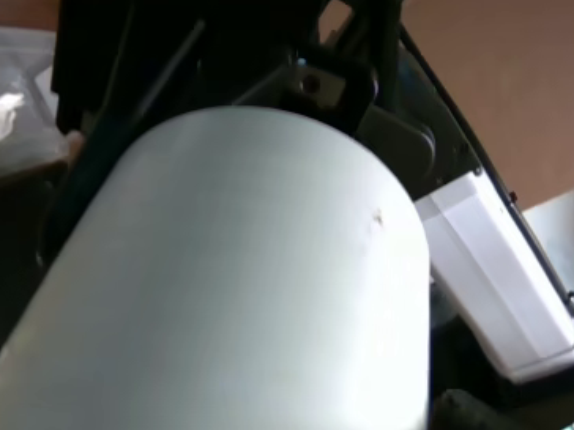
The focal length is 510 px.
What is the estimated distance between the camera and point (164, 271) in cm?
7.4

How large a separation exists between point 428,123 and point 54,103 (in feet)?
2.038

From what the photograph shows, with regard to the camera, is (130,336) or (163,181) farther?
(163,181)

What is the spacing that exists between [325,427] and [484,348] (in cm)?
30.6

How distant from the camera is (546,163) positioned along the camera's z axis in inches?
33.98

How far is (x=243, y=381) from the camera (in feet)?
0.217

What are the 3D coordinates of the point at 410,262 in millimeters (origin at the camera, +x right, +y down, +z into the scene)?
(23, 9, 102)

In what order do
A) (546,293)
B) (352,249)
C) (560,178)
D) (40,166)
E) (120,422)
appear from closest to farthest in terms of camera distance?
1. (120,422)
2. (352,249)
3. (546,293)
4. (40,166)
5. (560,178)

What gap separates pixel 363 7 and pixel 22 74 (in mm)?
626

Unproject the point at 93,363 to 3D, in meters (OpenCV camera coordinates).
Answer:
(-0.026, 0.020, 0.065)

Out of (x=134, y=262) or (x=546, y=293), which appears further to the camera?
(x=546, y=293)

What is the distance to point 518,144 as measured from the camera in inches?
33.91

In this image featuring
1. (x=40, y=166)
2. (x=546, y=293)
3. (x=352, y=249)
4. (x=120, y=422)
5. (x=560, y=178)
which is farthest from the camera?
(x=560, y=178)

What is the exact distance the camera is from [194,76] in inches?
5.70

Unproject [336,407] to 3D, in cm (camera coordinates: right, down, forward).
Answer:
(0.7, 2.6, 7.0)

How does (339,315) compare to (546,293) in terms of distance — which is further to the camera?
(546,293)

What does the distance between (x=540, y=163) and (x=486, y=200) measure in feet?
2.191

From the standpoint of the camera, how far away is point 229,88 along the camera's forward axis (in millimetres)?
142

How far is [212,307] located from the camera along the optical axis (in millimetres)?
72

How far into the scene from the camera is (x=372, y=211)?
10.0cm

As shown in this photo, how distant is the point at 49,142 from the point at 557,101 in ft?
2.490

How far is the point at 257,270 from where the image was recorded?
0.077m
